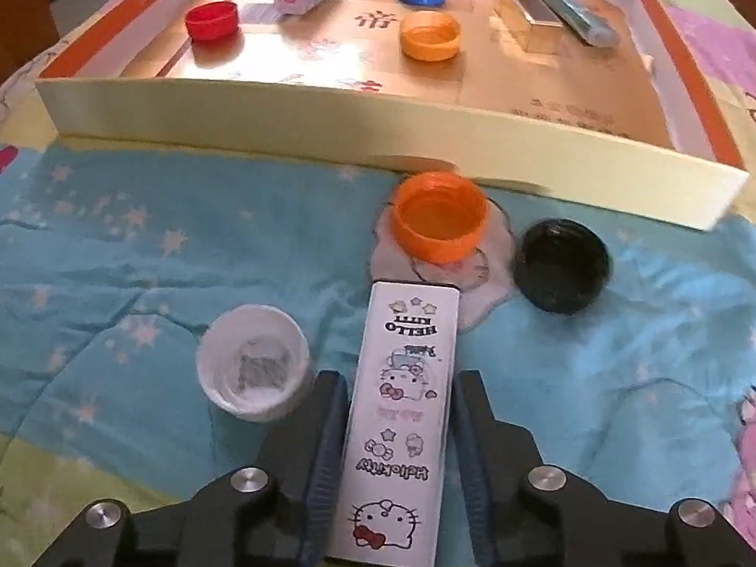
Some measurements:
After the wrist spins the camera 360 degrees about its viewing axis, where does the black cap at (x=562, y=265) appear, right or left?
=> right
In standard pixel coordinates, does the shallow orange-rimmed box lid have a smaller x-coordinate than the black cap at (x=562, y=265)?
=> no
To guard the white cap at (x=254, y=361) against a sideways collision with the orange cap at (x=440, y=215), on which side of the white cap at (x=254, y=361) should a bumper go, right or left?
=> right
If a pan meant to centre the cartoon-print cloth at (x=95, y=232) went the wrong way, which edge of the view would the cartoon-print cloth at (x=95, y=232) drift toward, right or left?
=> left
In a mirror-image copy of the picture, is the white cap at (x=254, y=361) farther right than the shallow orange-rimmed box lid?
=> yes
